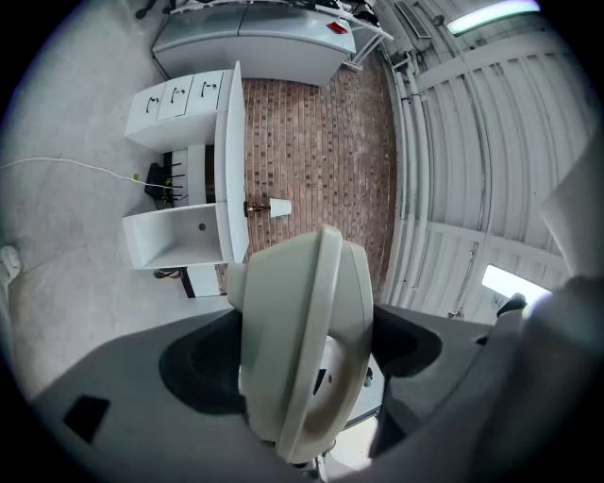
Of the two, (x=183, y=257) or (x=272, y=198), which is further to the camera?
(x=272, y=198)

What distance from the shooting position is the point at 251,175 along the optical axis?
112.2cm

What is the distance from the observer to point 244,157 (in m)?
1.06

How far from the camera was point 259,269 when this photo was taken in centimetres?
8.6

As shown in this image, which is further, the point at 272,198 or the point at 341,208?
the point at 341,208

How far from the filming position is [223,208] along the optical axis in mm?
640

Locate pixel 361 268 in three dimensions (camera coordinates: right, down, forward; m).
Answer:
(0.036, 0.018, 0.084)

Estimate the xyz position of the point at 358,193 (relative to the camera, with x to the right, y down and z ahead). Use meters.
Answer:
(0.586, -0.489, 1.439)

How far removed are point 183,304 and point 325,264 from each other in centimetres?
167.6

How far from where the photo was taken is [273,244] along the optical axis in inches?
52.25

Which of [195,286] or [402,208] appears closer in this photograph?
[195,286]

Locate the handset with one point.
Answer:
[302,349]

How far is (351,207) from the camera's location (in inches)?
57.35

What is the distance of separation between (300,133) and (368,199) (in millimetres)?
991

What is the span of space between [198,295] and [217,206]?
1.17 metres

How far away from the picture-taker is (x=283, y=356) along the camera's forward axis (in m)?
0.07

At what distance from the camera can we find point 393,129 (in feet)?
4.45

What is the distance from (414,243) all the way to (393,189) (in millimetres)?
721
